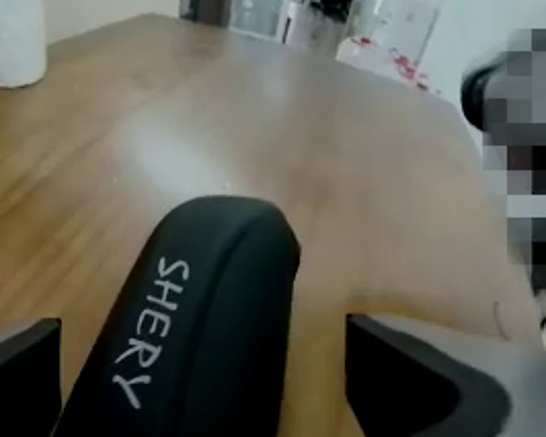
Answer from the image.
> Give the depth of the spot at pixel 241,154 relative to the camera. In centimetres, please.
Looks like 24.9cm.
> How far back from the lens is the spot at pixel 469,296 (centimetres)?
The depth is 21.0cm.
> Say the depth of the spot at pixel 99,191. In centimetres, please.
Around 18.4cm.
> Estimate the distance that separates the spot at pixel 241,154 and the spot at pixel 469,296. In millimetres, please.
Around 201mm.
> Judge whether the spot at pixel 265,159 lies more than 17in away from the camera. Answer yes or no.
no
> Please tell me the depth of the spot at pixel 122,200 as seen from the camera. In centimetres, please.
18.5cm.
